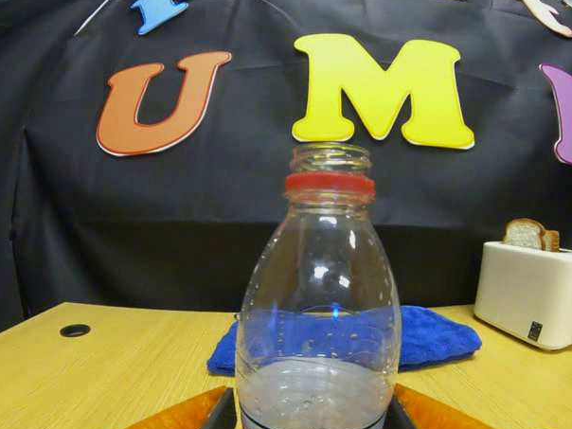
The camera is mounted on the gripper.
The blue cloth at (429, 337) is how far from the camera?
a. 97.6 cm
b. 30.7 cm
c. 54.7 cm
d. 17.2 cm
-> b.
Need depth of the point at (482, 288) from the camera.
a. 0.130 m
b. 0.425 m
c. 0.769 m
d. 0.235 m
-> b.
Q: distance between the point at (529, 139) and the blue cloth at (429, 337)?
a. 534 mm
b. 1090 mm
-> a.
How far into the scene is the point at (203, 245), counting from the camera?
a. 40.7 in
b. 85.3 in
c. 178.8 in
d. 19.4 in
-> d.
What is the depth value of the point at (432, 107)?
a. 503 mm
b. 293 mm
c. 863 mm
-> a.
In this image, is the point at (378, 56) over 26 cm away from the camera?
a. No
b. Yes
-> b.
